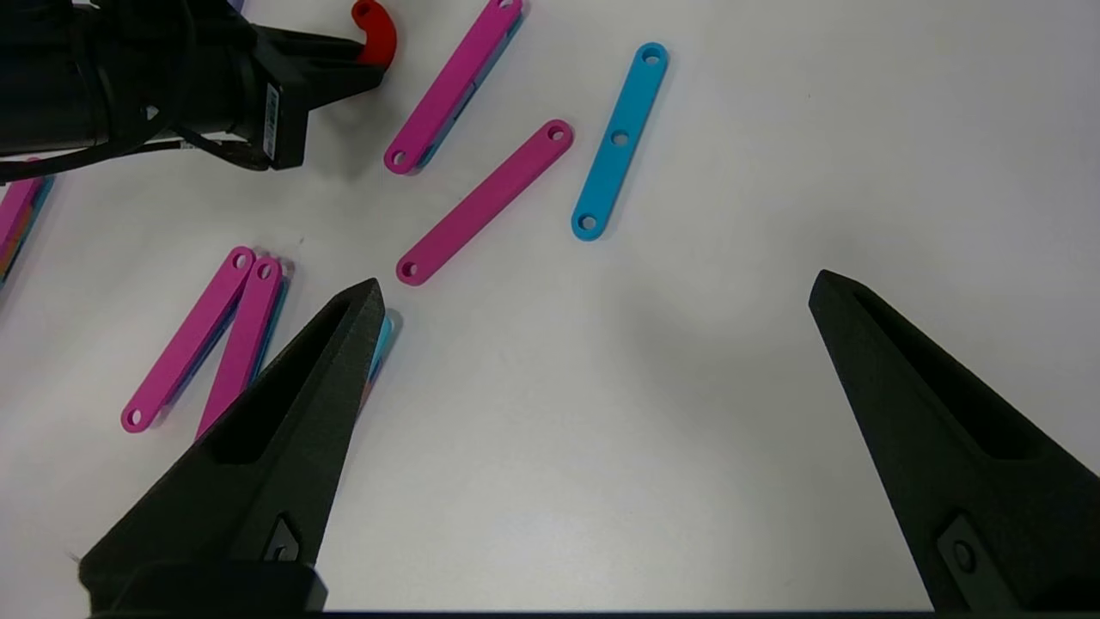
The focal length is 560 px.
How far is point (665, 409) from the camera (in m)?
0.276
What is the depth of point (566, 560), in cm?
27.1
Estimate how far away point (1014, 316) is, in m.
0.251
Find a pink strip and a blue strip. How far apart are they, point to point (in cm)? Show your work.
Pink strip: at (547, 144), depth ≈ 31.1 cm
Blue strip: at (601, 190), depth ≈ 29.9 cm
Offset across the image ≈ 4.0 cm
Depth offset = 31.1 - 29.9 = 1.2 cm
Total distance = sqrt(offset across the image^2 + depth offset^2) = sqrt(4.0^2 + 1.2^2) = 4.2 cm
